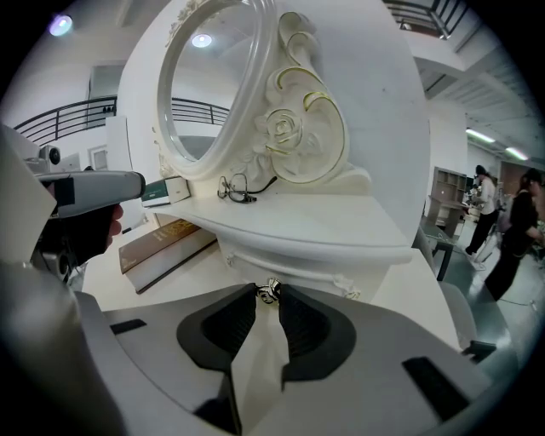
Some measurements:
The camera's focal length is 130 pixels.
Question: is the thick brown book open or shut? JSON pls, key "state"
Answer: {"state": "shut"}

Question: If I'm looking through this camera, how far away is the spot seen at (x=294, y=263) (inches)? A rough figure will do.
Answer: The depth is 4 in.

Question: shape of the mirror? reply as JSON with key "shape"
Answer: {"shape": "oval"}

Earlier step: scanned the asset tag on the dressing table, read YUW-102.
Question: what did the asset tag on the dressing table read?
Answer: The asset tag read YUW-102.

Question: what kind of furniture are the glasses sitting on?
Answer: They're on a white vanity table with ornate carved trim.

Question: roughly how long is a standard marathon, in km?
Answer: About 42.2 km

Question: Need depth of the spot at pixel (x=217, y=288) from the camera. Report lengths in inches. A rough figure will do.
Answer: It's 6 in away.

